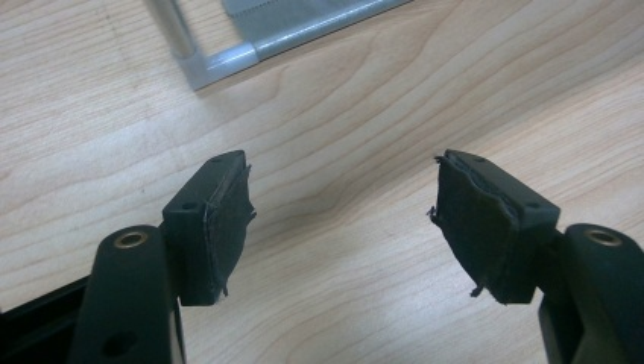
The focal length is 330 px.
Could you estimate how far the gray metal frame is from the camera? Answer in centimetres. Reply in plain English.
Relative to the camera, the gray metal frame sits at a depth of 16.6 centimetres.
